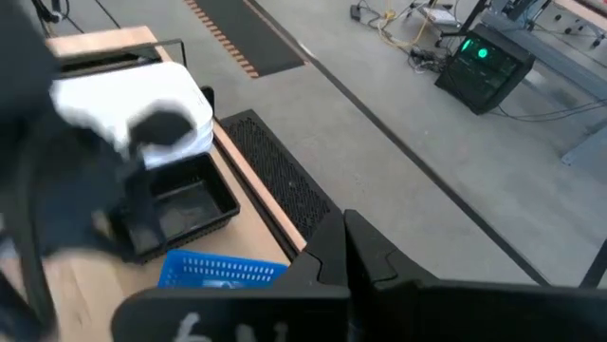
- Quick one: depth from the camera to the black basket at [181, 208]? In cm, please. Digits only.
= 47.0
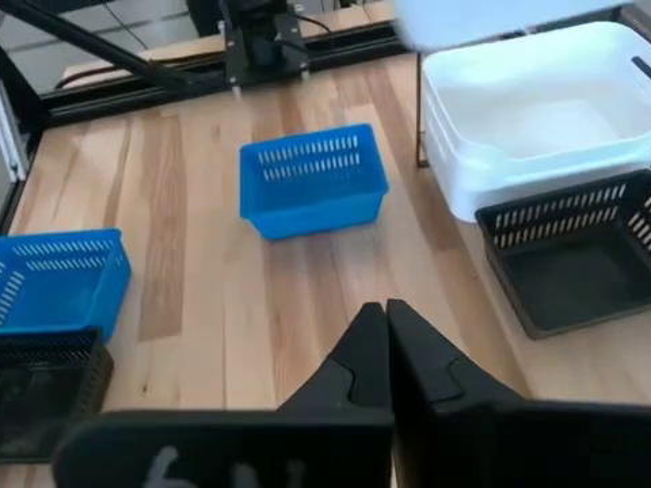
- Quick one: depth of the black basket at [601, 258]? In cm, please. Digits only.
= 38.1
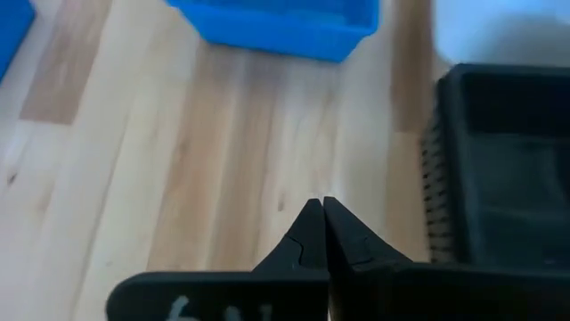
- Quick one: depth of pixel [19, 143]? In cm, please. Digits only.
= 23.5
